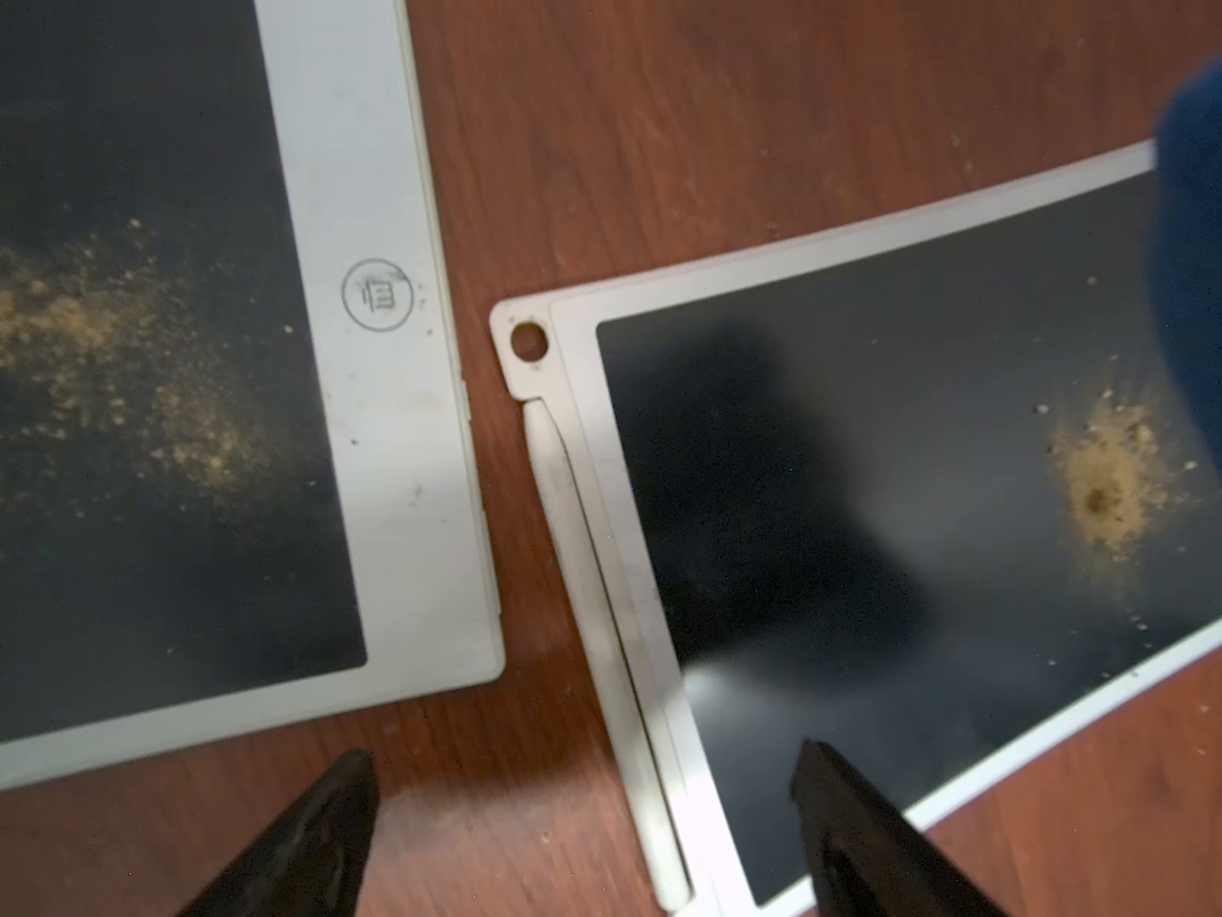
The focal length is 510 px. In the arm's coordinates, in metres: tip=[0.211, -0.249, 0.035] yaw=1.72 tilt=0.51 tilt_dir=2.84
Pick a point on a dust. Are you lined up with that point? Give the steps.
Dust: at (1114, 476)
Spot straight below the gripper: (565, 705)
Offset right in the picture ~ 0.169 m
Offset up in the picture ~ 0.047 m
Picture right, in the arm's axes = (cos(yaw), sin(yaw)) = (cos(1.72), sin(1.72)) = (-0.149, 0.989)
Picture up, in the arm's axes = (-sin(yaw), cos(yaw)) = (-0.989, -0.149)
Move = offset right * picture right + offset up * picture up = 0.169 * (-0.149, 0.989) + 0.047 * (-0.989, -0.149) = (-0.072, 0.160) m
Target = tip + move = (0.211, -0.249) + (-0.072, 0.160) = (0.139, -0.089) m
Distance to move = sqrt((-0.072)**2 + 0.160**2) = 0.175 m
Lined up (within 0.02 m)? 0.175 >= 0.02, so no
